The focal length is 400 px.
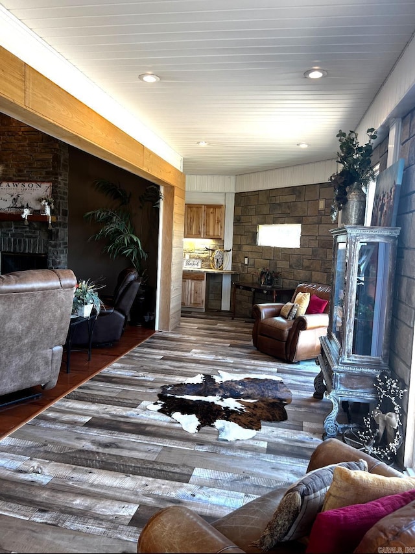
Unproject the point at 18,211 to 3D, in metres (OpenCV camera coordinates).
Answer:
(-3.28, -1.14, 6.87)

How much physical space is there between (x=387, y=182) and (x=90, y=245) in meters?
5.73

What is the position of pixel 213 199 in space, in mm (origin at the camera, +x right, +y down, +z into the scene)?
(116, -1644, 8367)

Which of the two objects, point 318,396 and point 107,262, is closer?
point 318,396

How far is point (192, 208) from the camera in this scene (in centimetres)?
836

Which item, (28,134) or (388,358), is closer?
(388,358)

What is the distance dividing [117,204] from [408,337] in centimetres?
590

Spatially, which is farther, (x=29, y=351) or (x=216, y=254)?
(x=216, y=254)

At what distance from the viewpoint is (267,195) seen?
7.60 meters

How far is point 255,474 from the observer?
8.27 ft

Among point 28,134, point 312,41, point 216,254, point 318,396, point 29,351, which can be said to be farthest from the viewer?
point 216,254

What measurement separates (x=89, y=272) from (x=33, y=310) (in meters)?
4.58

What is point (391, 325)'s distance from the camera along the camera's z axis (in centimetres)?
290

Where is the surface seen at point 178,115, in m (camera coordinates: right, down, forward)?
(-0.32, -1.79, 4.39)

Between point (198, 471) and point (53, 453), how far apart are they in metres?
0.97

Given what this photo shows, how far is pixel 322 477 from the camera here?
1200 mm

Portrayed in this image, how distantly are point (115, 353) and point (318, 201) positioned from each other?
4.07m

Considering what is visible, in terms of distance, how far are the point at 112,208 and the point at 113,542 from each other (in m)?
6.19

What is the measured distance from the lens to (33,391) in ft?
11.9

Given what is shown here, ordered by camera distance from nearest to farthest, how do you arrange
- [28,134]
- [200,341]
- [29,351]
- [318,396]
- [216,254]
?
[29,351], [318,396], [200,341], [28,134], [216,254]

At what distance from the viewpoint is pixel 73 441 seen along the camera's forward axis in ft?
9.16

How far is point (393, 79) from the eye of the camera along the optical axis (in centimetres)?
296

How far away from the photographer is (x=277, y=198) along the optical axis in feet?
24.2
